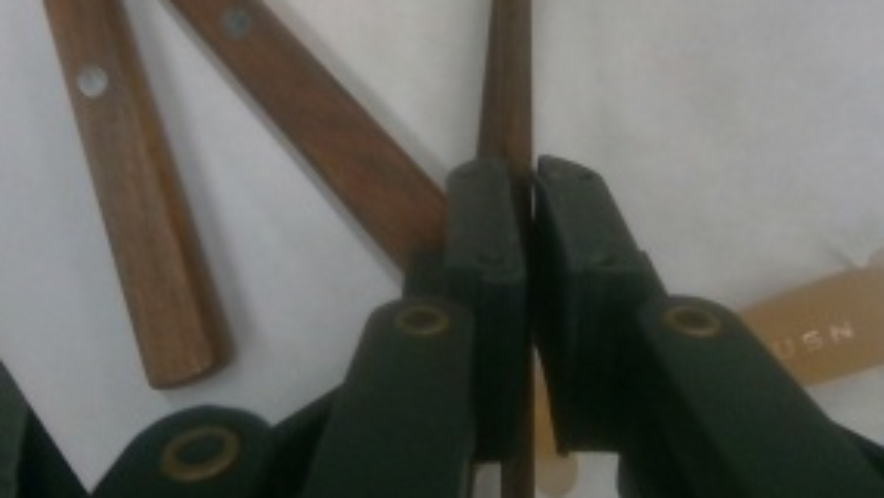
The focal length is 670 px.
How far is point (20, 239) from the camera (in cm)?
13.7
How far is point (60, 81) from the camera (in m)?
0.14
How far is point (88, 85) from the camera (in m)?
0.13
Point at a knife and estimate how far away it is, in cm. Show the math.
Pixel: (131, 162)
Edge pixels: (68, 94), (142, 73)
Apparent size = sqrt((142 - 68)^2 + (94 - 73)^2) = 77 px
Actual size: about 1.4 cm
Depth = focal length * actual size / apparent size = 670 * 1.4 / 77 = 12.2 cm
